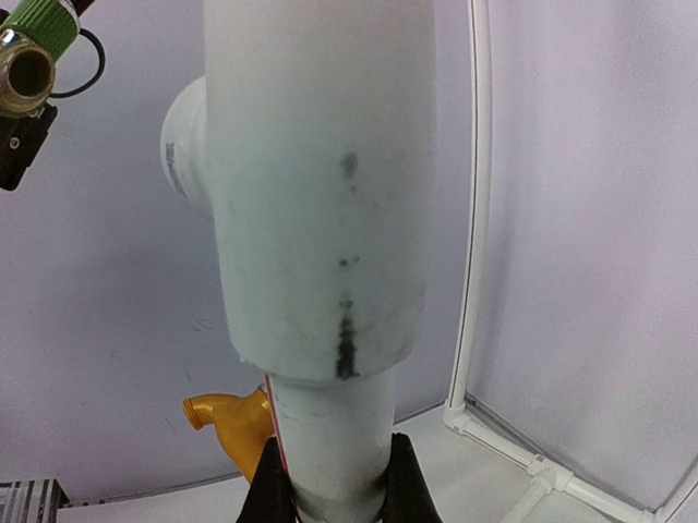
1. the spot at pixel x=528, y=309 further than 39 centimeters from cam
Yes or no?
yes
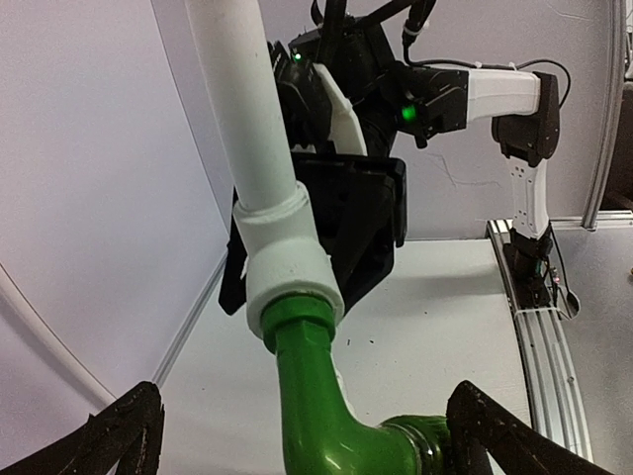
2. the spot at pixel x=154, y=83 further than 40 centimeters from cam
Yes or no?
yes
